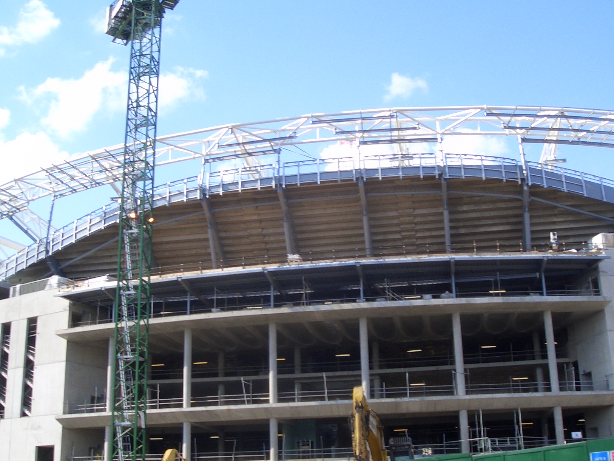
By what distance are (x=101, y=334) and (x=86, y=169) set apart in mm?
14791

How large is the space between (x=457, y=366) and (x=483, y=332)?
7.40 m

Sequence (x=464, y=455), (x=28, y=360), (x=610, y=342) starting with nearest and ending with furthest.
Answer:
(x=464, y=455), (x=610, y=342), (x=28, y=360)

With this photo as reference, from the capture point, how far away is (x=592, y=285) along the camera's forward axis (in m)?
40.4

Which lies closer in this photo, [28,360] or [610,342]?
[610,342]

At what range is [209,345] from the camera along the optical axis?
45.8 m

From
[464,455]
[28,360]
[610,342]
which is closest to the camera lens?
[464,455]

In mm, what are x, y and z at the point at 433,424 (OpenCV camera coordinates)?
(8296, 12712, 46677)

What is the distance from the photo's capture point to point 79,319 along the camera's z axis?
149 feet

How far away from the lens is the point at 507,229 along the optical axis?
46785mm

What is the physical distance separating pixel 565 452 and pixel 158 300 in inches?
1366

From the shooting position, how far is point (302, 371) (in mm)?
48611

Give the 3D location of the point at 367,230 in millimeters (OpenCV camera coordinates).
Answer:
(3902, 17, 45792)

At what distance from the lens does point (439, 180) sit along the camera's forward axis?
146 feet

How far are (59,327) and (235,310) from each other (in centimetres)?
1145

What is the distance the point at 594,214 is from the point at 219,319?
25127mm

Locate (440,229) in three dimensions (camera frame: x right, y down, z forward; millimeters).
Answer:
(8740, -82, 46727)

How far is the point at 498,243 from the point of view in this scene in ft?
153

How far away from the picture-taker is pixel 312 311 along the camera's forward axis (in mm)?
39085

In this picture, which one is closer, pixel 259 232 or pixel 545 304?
pixel 545 304

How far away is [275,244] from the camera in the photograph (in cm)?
4818

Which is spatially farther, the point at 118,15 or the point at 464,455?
the point at 118,15

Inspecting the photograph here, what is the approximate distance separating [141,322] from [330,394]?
1253 centimetres
